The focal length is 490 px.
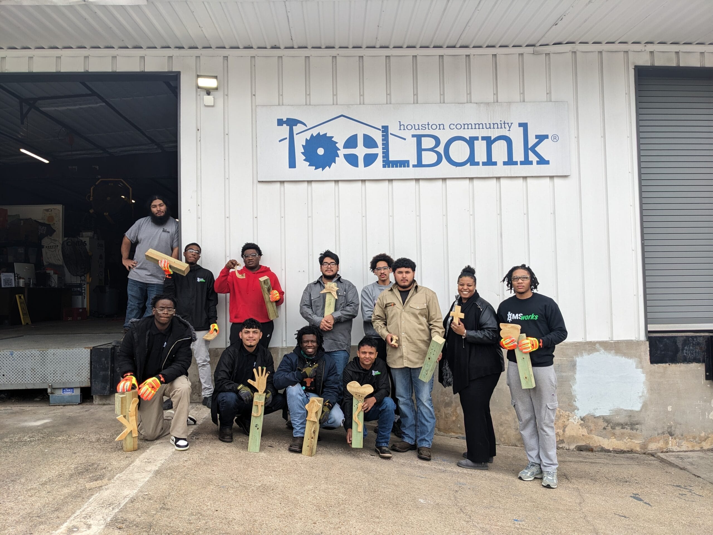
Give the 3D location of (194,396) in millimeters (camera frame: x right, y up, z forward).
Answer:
(-1874, -1491, 5723)

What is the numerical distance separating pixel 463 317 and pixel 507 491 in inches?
58.3

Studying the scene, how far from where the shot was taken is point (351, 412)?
14.8 feet

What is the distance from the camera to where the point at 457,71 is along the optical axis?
20.0 feet

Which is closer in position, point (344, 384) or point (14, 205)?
point (344, 384)

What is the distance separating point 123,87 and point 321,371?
559 cm

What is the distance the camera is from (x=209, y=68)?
593cm

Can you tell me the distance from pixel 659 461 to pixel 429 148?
4511 millimetres

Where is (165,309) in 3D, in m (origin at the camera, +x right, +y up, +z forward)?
(-1.71, -0.38, 4.42)

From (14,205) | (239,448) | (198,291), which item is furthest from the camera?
(14,205)

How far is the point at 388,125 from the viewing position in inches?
236

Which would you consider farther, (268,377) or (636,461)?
(636,461)

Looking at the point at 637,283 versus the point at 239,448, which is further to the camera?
the point at 637,283

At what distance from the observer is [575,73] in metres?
6.09

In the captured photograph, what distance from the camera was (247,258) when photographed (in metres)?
5.45

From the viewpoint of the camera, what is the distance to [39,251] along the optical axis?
42.2 ft

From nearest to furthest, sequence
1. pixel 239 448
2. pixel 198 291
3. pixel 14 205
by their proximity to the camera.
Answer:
1. pixel 239 448
2. pixel 198 291
3. pixel 14 205

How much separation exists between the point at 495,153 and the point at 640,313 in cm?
259

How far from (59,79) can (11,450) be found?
4.28m

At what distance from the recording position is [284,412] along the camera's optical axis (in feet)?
16.5

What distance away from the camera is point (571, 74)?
6.09 metres

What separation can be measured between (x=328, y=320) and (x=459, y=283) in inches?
54.1

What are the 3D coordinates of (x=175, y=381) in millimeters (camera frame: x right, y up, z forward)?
(-1616, -1017, 4410)
